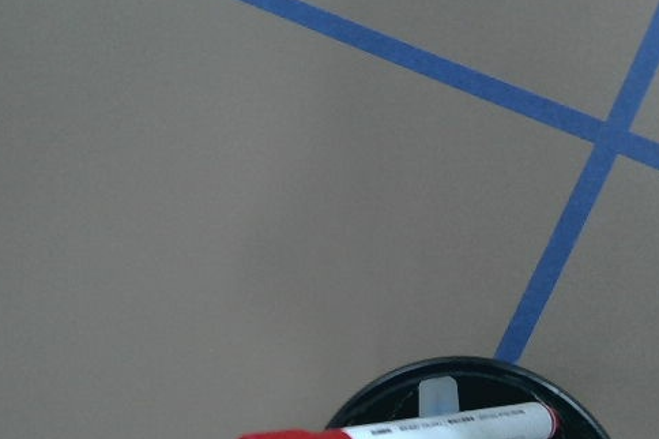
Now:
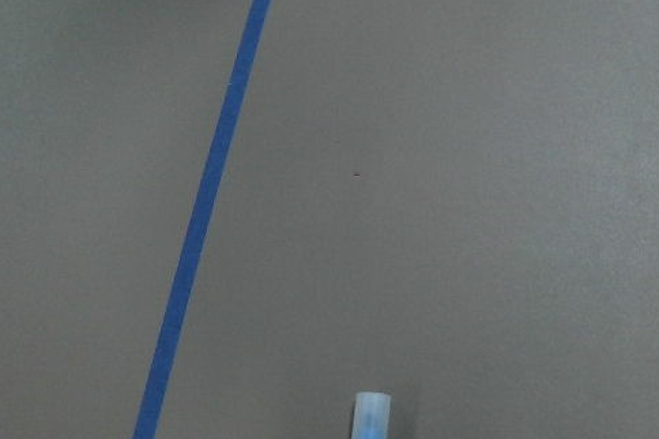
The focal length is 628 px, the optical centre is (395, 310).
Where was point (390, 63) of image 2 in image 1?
out of view
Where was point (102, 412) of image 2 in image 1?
[608, 14]
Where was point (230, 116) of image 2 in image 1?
out of view
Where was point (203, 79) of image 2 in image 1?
out of view
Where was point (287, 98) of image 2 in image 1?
out of view
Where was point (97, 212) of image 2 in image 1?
out of view
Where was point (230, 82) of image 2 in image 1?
out of view
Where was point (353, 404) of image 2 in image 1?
out of view
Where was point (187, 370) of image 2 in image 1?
out of view
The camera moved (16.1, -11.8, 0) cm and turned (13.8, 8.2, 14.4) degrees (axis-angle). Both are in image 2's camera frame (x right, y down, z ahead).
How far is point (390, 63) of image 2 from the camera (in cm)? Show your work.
Match in image 1: out of view, so can't triangulate
Depth by eye ≈ 34.0 cm
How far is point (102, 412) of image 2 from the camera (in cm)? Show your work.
Match in image 1: (608, 14)
Lens distortion: small
With the camera's turn undone = (608, 14) rotated by (-13.8, -8.2, -14.4) degrees = (446, 160)
Shift in x = 446 − 102 = 344 px
Pixels from centre = 446 − 395 = 51 px
Depth = (focal length × move right − pixels from centre × move ahead) ÷ shift = (628 × 16.1 − 51 × 0) ÷ 344 = (10110.8 − 0) ÷ 344 = 10110.8 ÷ 344 = 29.4 cm
